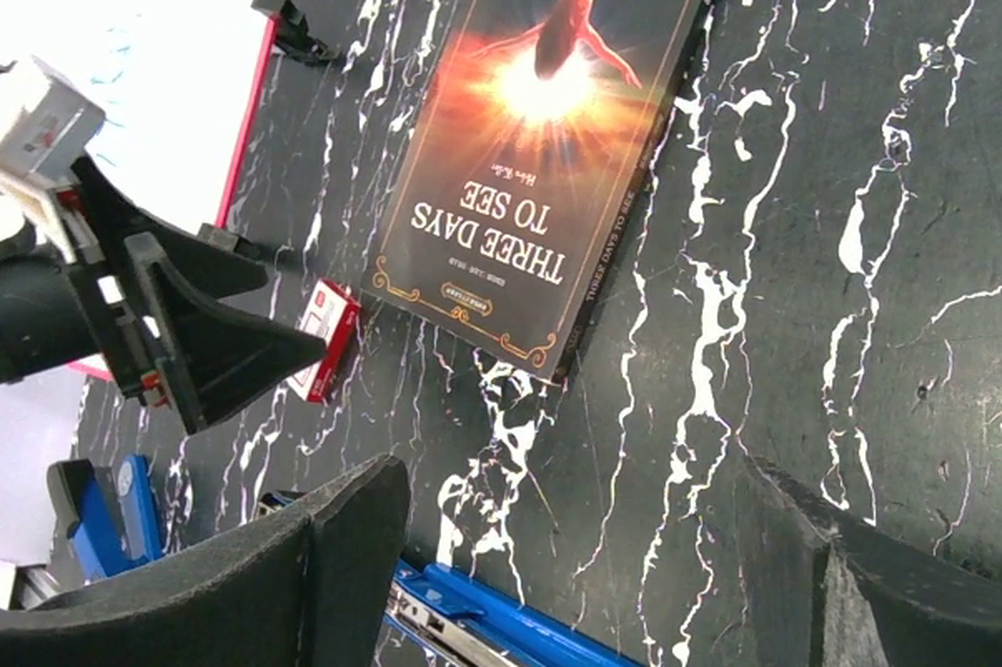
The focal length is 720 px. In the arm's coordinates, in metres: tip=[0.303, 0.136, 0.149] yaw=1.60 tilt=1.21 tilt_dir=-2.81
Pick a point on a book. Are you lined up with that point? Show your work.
Book: at (565, 52)
Where the gripper would land if lowered vertically: (817, 501)
Error right in the picture ~ -0.101 m
Error up in the picture ~ 0.219 m
Picture right, in the arm's axes = (cos(yaw), sin(yaw)) = (cos(1.60), sin(1.60)) = (-0.029, 1.000)
Picture up, in the arm's axes = (-sin(yaw), cos(yaw)) = (-1.000, -0.029)
Move = error right * picture right + error up * picture up = -0.101 * (-0.029, 1.000) + 0.219 * (-1.000, -0.029) = (-0.216, -0.107) m
New position = tip + move = (0.303, 0.136) + (-0.216, -0.107) = (0.087, 0.029) m
Length of the move = sqrt((-0.216)**2 + (-0.107)**2) = 0.241 m
Lined up (within 0.02 m)? 0.241 >= 0.02, so no
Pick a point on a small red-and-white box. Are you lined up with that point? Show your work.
Small red-and-white box: at (330, 315)
Where the gripper would land if lowered vertically: (817, 501)
Error right in the picture ~ -0.291 m
Error up in the picture ~ 0.127 m
Picture right, in the arm's axes = (cos(yaw), sin(yaw)) = (cos(1.60), sin(1.60)) = (-0.029, 1.000)
Picture up, in the arm's axes = (-sin(yaw), cos(yaw)) = (-1.000, -0.029)
Move = error right * picture right + error up * picture up = -0.291 * (-0.029, 1.000) + 0.127 * (-1.000, -0.029) = (-0.119, -0.295) m
New position = tip + move = (0.303, 0.136) + (-0.119, -0.295) = (0.184, -0.159) m
Length of the move = sqrt((-0.119)**2 + (-0.295)**2) = 0.318 m
Lined up (within 0.02 m)? 0.318 >= 0.02, so no
